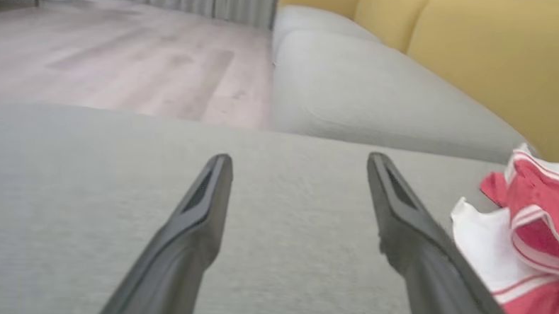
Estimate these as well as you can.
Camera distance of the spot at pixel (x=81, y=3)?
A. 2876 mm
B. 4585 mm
A.
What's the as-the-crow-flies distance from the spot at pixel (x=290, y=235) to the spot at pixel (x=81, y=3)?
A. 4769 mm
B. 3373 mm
B.
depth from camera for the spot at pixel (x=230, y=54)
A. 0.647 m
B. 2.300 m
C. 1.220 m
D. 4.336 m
B.
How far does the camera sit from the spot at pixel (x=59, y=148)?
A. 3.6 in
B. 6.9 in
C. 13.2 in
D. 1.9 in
C.
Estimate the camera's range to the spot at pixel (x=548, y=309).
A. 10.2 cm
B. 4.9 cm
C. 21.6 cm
C.
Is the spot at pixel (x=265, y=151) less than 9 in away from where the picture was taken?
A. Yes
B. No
B.
